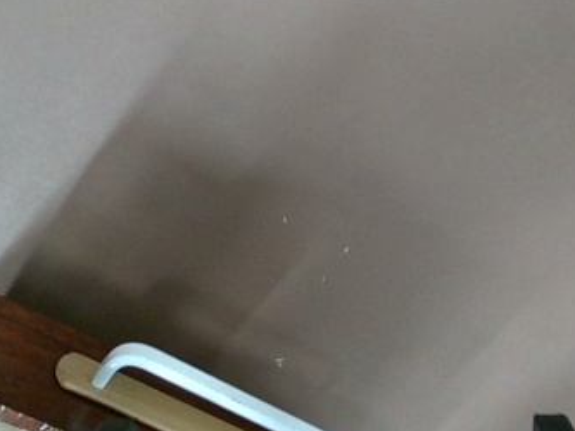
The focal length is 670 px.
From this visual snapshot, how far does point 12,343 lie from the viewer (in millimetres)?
396

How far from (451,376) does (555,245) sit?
0.153m

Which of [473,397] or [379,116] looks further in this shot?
[473,397]

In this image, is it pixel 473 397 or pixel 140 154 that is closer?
pixel 140 154

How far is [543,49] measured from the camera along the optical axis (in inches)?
17.86

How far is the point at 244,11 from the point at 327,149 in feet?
0.374

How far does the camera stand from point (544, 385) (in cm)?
59.8

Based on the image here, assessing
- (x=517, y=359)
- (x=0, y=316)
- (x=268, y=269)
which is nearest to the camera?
(x=0, y=316)

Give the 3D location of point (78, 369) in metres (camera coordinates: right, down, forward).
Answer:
(-0.116, 0.087, 0.402)

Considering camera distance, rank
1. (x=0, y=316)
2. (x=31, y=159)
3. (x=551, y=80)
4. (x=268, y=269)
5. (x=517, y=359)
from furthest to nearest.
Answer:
(x=517, y=359) > (x=268, y=269) > (x=31, y=159) > (x=551, y=80) > (x=0, y=316)

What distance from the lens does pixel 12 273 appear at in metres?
0.541

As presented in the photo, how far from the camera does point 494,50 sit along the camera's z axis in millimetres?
455

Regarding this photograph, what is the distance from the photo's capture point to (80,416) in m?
0.380

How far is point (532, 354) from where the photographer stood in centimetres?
58.0

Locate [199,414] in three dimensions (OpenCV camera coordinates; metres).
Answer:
(-0.053, 0.123, 0.430)

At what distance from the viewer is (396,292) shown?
550mm

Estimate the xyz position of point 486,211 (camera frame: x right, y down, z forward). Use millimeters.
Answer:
(157, -3, 514)

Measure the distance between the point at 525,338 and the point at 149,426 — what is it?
33.4 centimetres

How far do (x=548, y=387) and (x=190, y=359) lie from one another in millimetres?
322

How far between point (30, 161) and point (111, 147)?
5.8 centimetres

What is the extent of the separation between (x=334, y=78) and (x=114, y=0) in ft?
0.498

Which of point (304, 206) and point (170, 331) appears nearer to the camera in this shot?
point (304, 206)

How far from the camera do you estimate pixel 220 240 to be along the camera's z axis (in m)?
0.527
